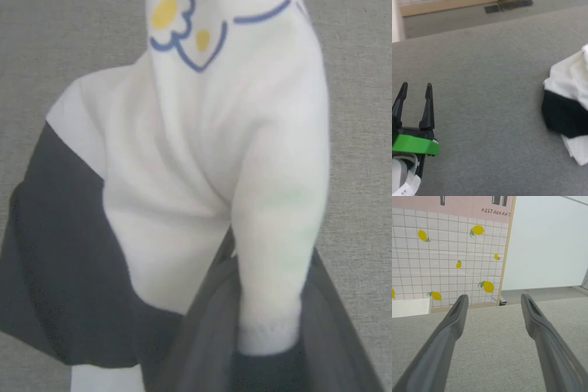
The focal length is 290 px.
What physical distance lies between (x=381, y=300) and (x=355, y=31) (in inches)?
7.33

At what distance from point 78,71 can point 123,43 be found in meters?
0.033

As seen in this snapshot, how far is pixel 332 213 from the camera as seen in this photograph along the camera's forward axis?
15.9cm

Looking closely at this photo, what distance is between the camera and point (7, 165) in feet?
0.600

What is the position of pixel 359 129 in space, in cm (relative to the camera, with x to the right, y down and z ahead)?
(10.5, -4.4, 16.8)

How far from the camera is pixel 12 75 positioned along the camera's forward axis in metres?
0.197

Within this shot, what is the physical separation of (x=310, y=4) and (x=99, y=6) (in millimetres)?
149

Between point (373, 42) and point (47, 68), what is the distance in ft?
0.723

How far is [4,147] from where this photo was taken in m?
0.185

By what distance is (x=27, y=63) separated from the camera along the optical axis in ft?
0.650

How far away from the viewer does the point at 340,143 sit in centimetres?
16.7

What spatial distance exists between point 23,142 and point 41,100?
27 mm

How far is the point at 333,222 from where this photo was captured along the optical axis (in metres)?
0.157

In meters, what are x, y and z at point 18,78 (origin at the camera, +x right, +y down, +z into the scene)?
(-0.108, -0.072, 0.196)

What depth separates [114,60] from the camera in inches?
7.60

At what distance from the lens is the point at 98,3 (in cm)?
20.7

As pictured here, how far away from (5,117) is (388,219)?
238 mm

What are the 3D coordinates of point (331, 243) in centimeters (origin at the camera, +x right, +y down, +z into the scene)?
(7.9, 2.8, 15.5)
